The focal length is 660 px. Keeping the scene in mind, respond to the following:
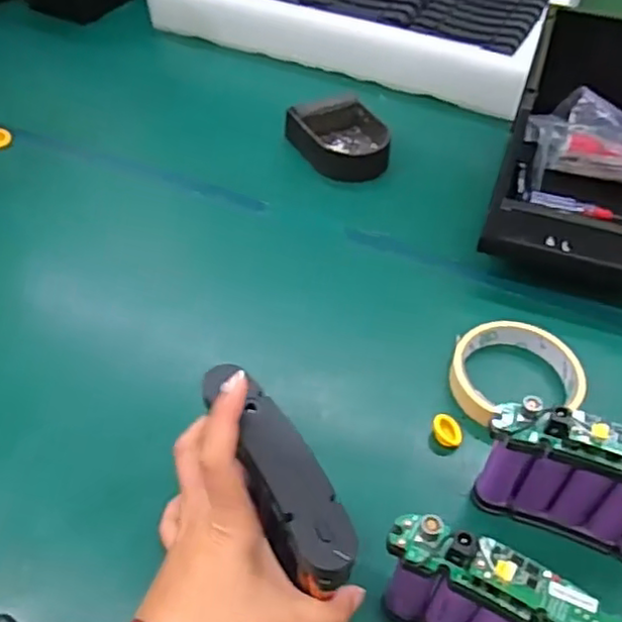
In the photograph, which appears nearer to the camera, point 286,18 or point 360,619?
point 360,619

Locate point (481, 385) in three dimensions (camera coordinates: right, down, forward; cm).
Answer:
(12.3, 5.4, 47.4)

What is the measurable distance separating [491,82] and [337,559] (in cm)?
56.7

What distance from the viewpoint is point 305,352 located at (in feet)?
1.585

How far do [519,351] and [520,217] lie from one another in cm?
10.5

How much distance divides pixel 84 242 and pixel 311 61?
0.353 metres

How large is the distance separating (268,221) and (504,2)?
0.426 metres

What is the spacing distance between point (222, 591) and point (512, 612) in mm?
129

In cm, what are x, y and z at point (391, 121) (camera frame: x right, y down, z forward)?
(8.6, -20.2, 71.6)

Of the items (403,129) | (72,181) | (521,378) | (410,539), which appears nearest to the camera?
(410,539)

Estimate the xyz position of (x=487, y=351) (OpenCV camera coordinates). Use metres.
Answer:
(0.130, 0.030, 0.486)

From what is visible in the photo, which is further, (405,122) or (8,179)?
(405,122)

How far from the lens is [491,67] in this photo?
69.1 cm

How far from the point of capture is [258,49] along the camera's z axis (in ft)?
2.509

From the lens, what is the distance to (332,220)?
22.82 inches

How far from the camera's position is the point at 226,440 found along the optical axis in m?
0.311

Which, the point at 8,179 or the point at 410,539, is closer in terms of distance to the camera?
the point at 410,539

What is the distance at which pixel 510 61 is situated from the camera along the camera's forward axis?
68.3 cm

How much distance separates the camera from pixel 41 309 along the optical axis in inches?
20.93

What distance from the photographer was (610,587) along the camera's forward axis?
0.393 m

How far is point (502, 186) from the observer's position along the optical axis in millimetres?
497

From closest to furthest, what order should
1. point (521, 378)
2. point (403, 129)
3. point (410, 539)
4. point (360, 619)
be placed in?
point (410, 539) < point (360, 619) < point (521, 378) < point (403, 129)

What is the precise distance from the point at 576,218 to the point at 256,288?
249 millimetres
